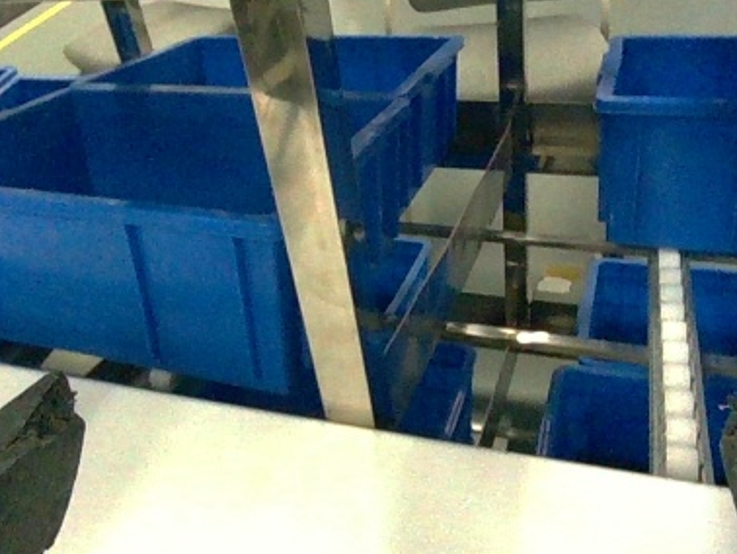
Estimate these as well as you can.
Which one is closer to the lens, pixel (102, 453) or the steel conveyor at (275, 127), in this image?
the steel conveyor at (275, 127)

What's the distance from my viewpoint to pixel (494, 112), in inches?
44.5 in

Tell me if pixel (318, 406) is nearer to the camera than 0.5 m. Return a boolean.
false

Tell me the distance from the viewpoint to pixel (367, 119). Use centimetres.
85.5 cm

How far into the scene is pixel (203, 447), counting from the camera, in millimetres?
561 mm

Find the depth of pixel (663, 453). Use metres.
0.588 m

